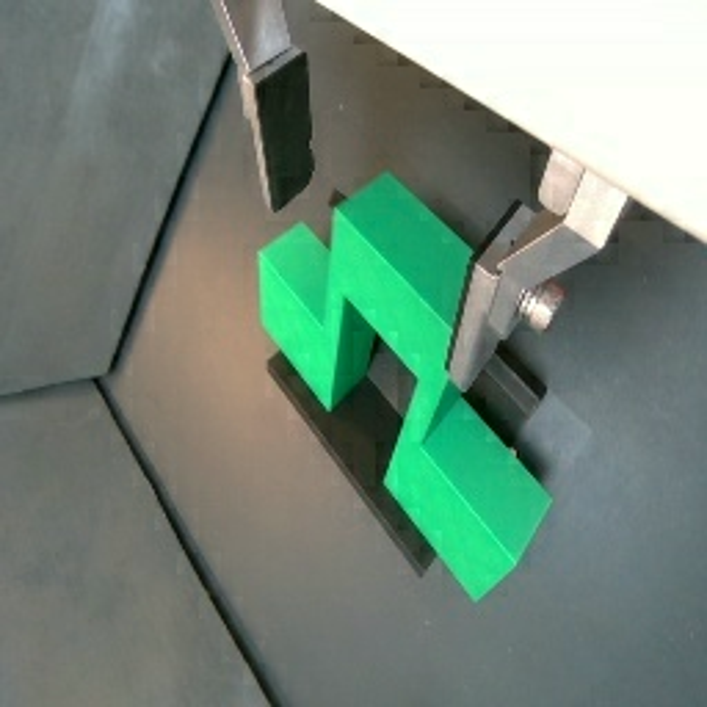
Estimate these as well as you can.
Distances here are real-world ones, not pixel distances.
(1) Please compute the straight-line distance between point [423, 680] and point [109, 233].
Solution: approx. 32.2 centimeters
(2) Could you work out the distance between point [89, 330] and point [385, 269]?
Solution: approx. 30.4 centimeters
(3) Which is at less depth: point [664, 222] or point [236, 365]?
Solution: point [664, 222]
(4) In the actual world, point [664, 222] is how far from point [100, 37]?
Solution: approx. 34.1 centimeters
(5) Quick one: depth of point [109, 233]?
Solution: approx. 33.1 centimeters
